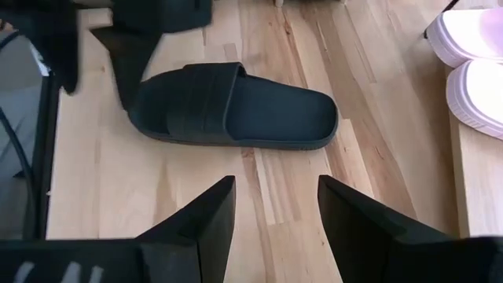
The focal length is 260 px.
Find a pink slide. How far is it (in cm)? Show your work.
Location: (475, 79)
Opposite edges: (474, 60), (474, 128)
Apparent size = 128 - 60 = 68 px
Real size ≈ 7.6 cm
Depth = focal length * real size / apparent size = 260 * 7.6 / 68 = 29.1 cm
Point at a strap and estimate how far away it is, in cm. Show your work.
Location: (196, 122)
Opposite edges: (196, 140), (212, 64)
Apparent size = sqrt((212 - 196)^2 + (140 - 64)^2) = 78 px
Real size ≈ 8.6 cm
Depth = focal length * real size / apparent size = 260 * 8.6 / 78 = 28.7 cm
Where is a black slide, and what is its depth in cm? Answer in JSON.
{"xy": [203, 104], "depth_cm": 26.1}
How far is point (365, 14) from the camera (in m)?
0.399
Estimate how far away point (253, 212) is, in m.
0.283
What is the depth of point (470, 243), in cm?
4.0
